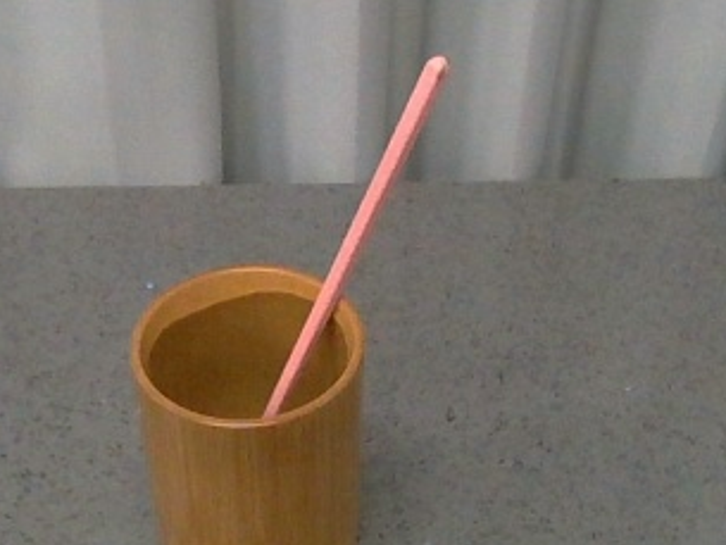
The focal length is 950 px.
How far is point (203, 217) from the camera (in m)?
0.62
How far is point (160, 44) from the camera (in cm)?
60.2
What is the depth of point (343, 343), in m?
0.34
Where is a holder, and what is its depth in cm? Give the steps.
Pixel: (253, 467)
Edge pixels: (148, 460), (358, 460)
Size in pixels = 358 − 148 = 210 px
Real size ≈ 7.3 cm
Depth = focal length × real size / size in pixels = 950 × 7.3 / 210 = 33.0 cm
